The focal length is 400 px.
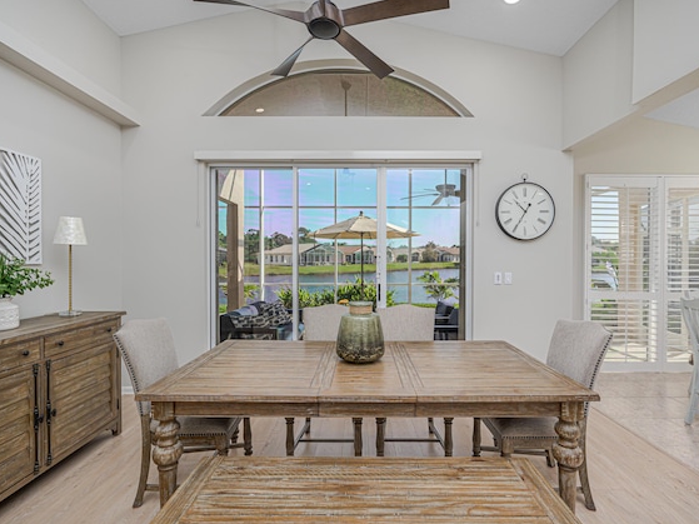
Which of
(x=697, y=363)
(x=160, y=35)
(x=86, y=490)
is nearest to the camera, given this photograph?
(x=86, y=490)

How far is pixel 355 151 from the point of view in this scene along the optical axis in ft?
12.6

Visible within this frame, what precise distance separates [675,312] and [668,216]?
1072 millimetres

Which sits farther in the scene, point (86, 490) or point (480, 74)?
point (480, 74)

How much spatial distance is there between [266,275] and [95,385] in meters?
1.73

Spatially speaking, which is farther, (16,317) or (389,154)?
(389,154)

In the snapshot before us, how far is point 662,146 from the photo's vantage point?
14.8ft

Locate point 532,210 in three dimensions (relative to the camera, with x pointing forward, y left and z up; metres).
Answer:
(3.88, -1.78, 0.50)

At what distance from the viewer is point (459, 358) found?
2.20 meters

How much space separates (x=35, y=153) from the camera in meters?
2.87

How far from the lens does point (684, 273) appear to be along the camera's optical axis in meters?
4.45

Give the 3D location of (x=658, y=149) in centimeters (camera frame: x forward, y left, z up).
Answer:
(451, -352, 128)

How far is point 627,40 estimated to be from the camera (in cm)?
299

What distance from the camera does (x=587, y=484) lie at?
2.10 meters

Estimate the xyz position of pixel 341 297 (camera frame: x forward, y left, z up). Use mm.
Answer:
(4051, 75, -355)

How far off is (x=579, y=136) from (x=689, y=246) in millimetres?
2184

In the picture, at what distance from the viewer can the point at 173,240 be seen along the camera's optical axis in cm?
390

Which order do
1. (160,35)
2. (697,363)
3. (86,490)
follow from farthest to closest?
(160,35)
(697,363)
(86,490)

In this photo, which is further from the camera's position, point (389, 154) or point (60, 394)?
point (389, 154)

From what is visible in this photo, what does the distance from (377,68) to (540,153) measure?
2165mm

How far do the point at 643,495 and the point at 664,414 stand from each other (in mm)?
1515

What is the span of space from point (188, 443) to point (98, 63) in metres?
3.29

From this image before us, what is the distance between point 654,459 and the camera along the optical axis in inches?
104
